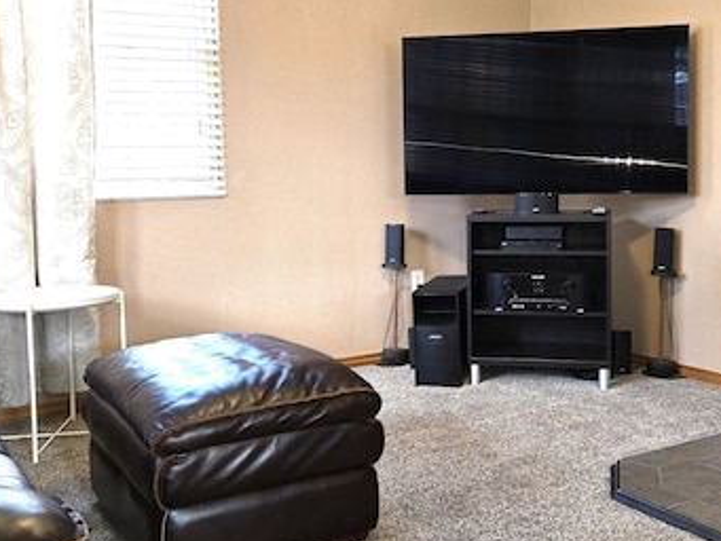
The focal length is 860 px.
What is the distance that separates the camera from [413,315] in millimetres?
4456

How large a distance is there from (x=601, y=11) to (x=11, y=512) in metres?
4.11

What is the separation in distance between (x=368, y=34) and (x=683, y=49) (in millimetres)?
1615

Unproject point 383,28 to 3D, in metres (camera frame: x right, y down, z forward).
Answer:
(0.13, -1.29, 4.52)

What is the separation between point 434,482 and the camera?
9.48 feet

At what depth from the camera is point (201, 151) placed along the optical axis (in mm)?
4131

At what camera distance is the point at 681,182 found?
12.8 feet

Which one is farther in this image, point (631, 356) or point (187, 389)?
point (631, 356)

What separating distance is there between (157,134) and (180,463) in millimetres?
2231

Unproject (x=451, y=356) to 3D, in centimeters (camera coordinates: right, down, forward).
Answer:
(44, 41, 414)

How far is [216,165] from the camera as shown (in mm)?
4171

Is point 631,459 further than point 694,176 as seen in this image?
No

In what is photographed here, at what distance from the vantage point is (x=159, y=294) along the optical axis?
13.4 ft

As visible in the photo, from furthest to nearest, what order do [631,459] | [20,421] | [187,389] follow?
[20,421] > [631,459] > [187,389]

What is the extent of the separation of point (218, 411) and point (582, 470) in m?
1.38

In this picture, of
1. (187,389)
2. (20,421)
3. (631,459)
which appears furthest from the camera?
(20,421)

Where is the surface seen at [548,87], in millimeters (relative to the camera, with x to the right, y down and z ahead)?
(928, -902, 4115)

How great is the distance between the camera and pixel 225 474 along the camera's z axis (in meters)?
2.21

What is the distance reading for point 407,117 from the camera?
4.31m

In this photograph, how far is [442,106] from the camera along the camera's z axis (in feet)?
14.0

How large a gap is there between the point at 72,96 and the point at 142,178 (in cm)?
49

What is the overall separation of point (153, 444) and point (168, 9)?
250cm
